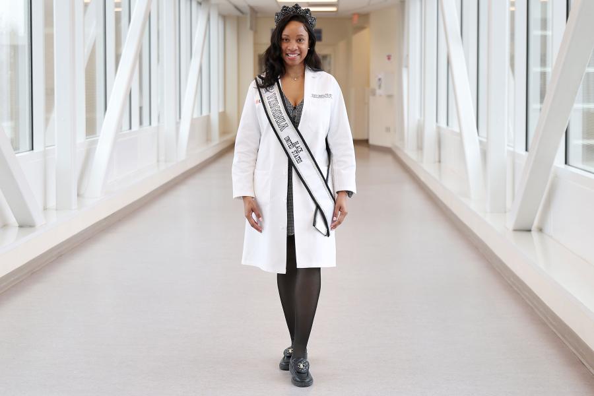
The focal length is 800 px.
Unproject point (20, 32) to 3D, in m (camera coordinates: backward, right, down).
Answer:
(-7.33, -2.53, -1.51)

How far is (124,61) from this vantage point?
30.6 ft

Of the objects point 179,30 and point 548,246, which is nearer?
point 548,246

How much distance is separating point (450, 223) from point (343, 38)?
1632cm

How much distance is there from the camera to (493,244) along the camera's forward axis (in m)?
6.53

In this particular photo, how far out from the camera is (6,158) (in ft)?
19.2

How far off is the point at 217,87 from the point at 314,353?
17.4 metres

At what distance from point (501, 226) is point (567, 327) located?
2.52 metres

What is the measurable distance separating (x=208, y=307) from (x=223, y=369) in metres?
1.25

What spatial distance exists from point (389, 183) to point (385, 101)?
8.35m

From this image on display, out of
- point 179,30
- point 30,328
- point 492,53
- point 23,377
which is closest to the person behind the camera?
point 23,377

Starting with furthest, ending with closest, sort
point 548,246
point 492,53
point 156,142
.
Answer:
point 156,142 > point 492,53 > point 548,246

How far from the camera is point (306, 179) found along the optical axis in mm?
3555

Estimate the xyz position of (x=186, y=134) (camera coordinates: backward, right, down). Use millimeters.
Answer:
(-14438, -1988, -1145)

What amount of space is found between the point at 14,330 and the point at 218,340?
1.18m

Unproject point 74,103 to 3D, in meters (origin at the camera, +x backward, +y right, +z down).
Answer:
(-7.47, -2.07, -0.88)

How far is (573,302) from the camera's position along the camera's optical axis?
13.7ft

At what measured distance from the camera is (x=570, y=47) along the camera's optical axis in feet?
15.6

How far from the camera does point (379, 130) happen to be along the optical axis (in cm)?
2070

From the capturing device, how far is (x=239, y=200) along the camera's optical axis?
1019 centimetres

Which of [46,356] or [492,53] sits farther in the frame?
[492,53]

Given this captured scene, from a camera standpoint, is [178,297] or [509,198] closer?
[178,297]

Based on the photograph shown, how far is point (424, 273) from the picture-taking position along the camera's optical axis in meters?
6.08
